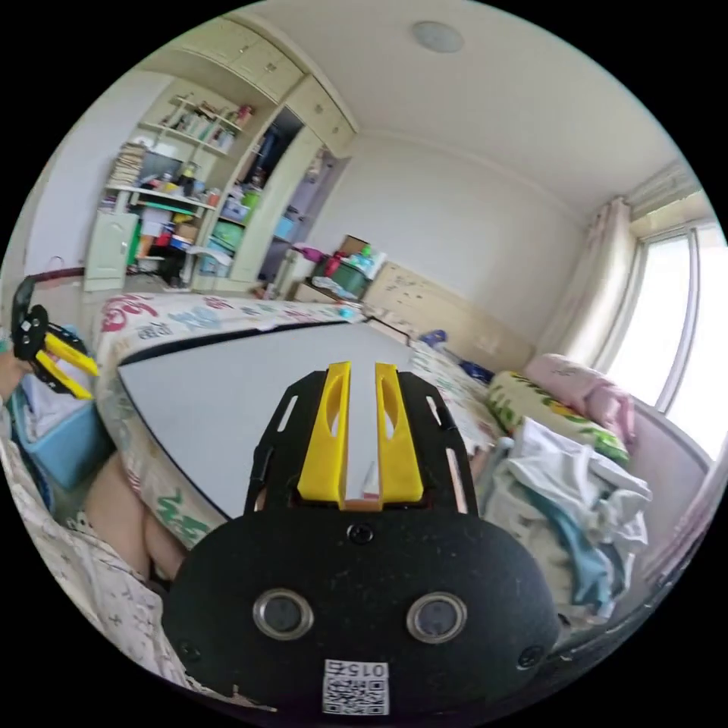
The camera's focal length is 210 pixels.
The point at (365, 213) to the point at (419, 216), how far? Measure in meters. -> 0.902
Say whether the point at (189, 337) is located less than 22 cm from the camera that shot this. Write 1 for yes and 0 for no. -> 0
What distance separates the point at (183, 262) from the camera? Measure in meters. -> 1.931
